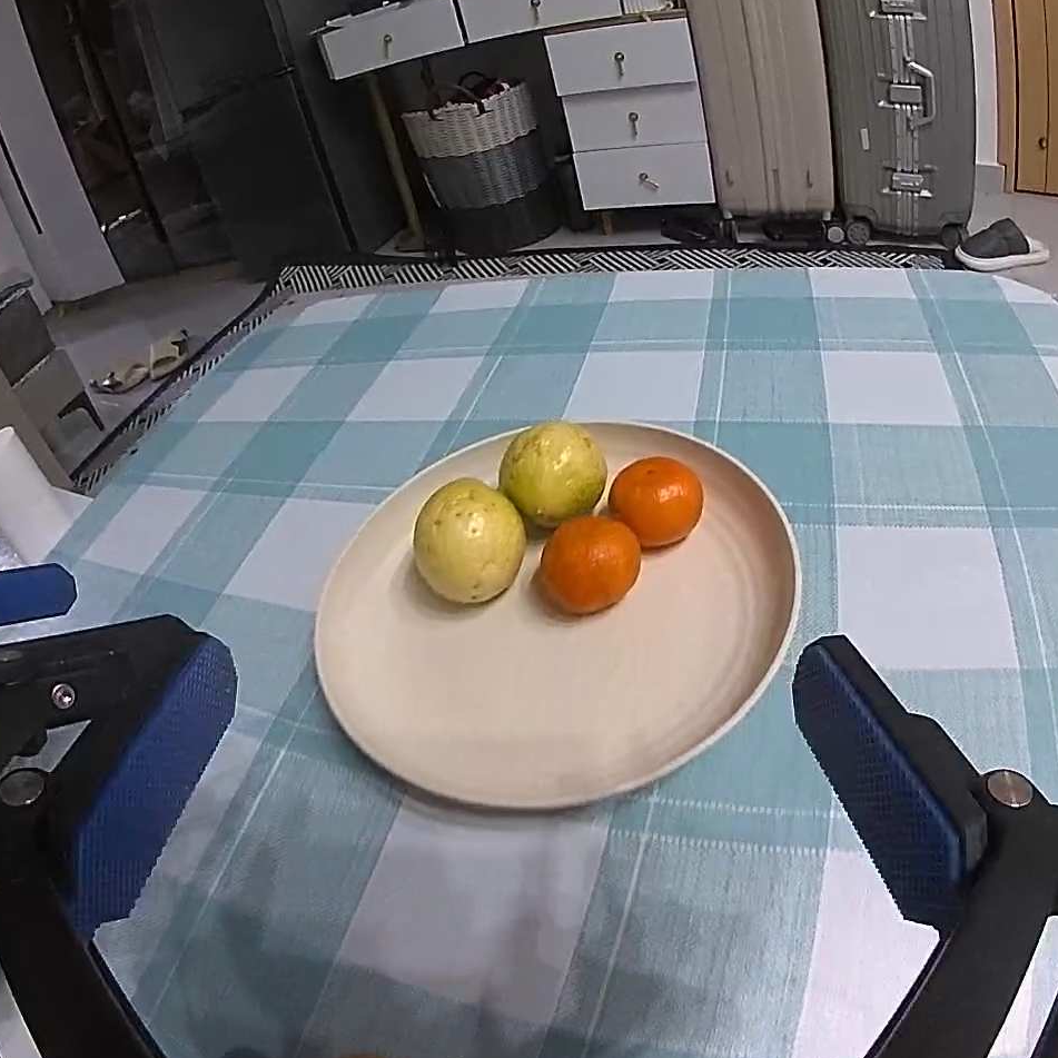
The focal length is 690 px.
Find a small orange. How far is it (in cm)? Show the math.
Pixel: (659, 495)
Endpoints: (630, 464), (688, 533)
Span in pixels = √((688 - 630)² + (533 - 464)²) = 90 px
Actual span ≈ 3.8 cm
Distance from the camera = focal length · actual span / span in pixels = 690 · 3.8 / 90 = 29.1 cm
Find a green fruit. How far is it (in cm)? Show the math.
Pixel: (467, 531)
Endpoints: (469, 478), (469, 603)
Span in pixels = 603 - 478 = 125 px
Actual span ≈ 5.0 cm
Distance from the camera = focal length · actual span / span in pixels = 690 · 5.0 / 125 = 27.6 cm
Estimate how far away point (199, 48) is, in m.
1.595
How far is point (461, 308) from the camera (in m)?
0.529
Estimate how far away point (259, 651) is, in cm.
29.7
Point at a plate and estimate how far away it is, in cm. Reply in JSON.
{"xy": [511, 702], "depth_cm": 24.7}
